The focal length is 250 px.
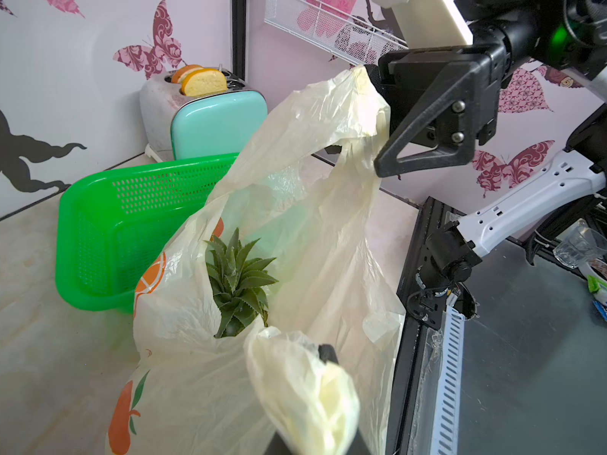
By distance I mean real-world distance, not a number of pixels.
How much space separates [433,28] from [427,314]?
1.543 ft

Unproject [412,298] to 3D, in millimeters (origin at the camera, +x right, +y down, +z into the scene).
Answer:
(225, 136, 520)

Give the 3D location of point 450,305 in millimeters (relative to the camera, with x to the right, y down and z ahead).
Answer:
(313, 153, 533)

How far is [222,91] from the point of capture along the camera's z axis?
55.2 centimetres

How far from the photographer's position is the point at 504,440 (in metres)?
0.397

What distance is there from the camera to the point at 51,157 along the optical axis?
546 mm

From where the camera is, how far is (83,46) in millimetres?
506

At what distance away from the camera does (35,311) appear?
0.404 metres

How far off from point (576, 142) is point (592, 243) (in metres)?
0.516

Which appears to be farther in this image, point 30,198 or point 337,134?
point 30,198

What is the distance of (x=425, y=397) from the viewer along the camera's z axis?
1.367 feet

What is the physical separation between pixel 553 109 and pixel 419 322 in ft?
1.768

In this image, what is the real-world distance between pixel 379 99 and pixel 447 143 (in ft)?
0.185

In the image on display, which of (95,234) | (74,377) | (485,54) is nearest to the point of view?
(485,54)

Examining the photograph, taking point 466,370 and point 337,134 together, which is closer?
point 337,134

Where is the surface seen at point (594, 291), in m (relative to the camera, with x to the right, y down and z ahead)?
(0.749, 0.155, 0.628)

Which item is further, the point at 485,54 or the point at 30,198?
the point at 30,198

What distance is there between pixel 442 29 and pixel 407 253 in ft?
1.693

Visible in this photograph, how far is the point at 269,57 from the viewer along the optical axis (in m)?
0.789

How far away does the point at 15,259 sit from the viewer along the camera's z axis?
447 millimetres

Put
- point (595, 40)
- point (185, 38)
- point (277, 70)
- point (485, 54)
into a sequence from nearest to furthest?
point (485, 54) → point (595, 40) → point (185, 38) → point (277, 70)

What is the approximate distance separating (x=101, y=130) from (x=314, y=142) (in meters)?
0.664

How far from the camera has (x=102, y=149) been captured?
624mm
